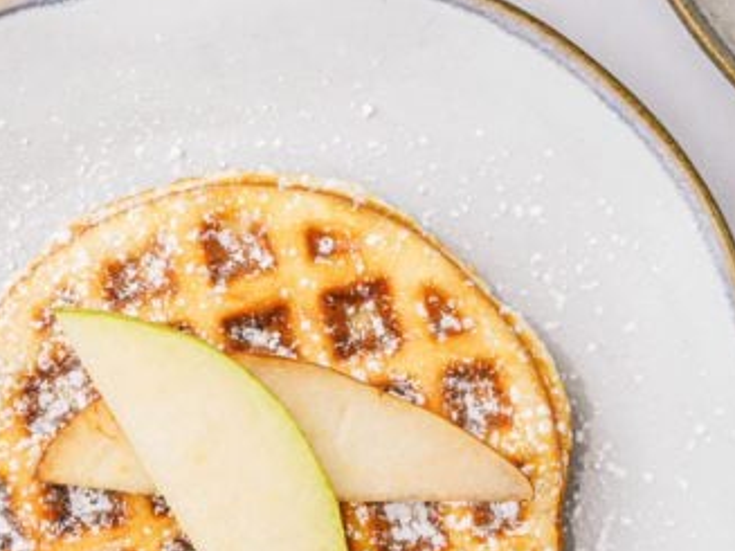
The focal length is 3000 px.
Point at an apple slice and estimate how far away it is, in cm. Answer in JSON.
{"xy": [336, 432], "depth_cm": 46.4}
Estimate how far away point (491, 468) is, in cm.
46.5
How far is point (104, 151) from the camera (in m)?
0.48
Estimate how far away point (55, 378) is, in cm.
47.2
